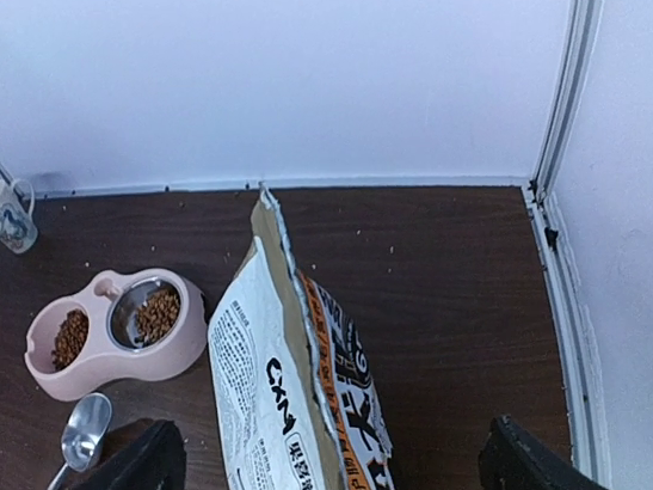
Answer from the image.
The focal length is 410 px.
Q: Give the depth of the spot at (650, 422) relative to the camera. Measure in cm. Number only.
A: 29.9
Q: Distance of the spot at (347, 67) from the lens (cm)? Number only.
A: 53.6
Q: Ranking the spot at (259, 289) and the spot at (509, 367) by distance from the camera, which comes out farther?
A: spot at (509, 367)
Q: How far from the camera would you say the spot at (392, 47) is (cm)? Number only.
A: 50.2
